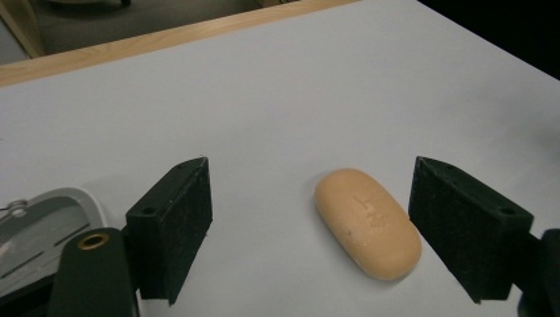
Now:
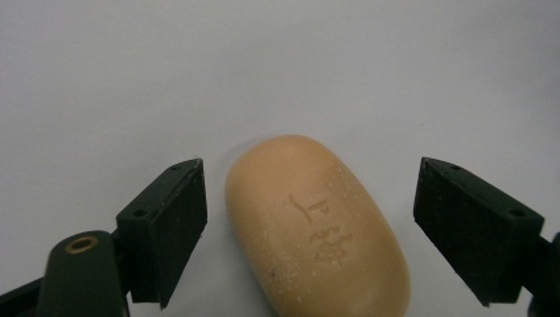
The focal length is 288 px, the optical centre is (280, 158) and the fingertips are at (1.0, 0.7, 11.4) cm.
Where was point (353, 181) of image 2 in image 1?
[384, 190]
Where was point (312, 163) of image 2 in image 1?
[362, 180]
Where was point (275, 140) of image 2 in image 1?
[340, 170]
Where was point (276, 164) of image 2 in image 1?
[343, 181]
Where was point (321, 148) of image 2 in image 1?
[366, 174]
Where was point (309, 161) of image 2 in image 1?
[361, 180]
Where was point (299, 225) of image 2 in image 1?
[360, 210]
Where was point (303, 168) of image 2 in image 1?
[358, 183]
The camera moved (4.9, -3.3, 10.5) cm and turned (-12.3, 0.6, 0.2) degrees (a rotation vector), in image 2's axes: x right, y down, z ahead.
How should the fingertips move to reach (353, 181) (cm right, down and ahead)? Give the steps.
Same point in image 1: (384, 190)
Lens distortion: small
Corrected for the turn = (384, 190) rotated by (12.3, -0.6, -0.2) degrees = (381, 128)
Shift in y = 128 - 181 = -53 px
Pixels from centre = 128 - 158 = -30 px
Depth = (focal length * move down - pixels from centre * move ahead) / shift = (288 * (-3.3) - (-30) * 10.5) / (-53) = (-950.4 - (-315)) / (-53) = -635.4 / (-53) = 12.0 cm
Right of the camera = (x - centre x) * depth / focal length = (353 - 280) * 12.0 / 288 = 3.0 cm
Down from the camera = (y - centre y) * depth / focal length = (181 - 158) * 12.0 / 288 = 1.0 cm
Offset = (right, down, depth) - fingertips = (3.0, 1.0, 12.0) - (1.0, 0.7, 11.4) = (2.0, 0.3, 0.6) cm
Would the fingertips close on that exact spot? maybe
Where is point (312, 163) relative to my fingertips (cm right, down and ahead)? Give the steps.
Same point in image 1: (362, 180)
Lens distortion: small
Corrected for the turn = (362, 180) rotated by (12.3, -0.6, -0.2) degrees = (359, 118)
Shift in x = 359 - 312 = 47 px
Pixels from centre = 359 - 280 = 79 px
Depth = (focal length * move right - pixels from centre * move ahead) / shift = (288 * 4.9 - 79 * 10.5) / 47 = (1411.2 - 829.5) / 47 = 581.7 / 47 = 12.4 cm
Right of the camera = (x - centre x) * depth / focal length = (312 - 280) * 12.4 / 288 = 1.4 cm
Down from the camera = (y - centre y) * depth / focal length = (163 - 158) * 12.4 / 288 = 0.2 cm
Offset = (right, down, depth) - fingertips = (1.4, 0.2, 12.4) - (1.0, 0.7, 11.4) = (0.4, -0.5, 1.0) cm
Would the fingertips close on that exact spot? maybe
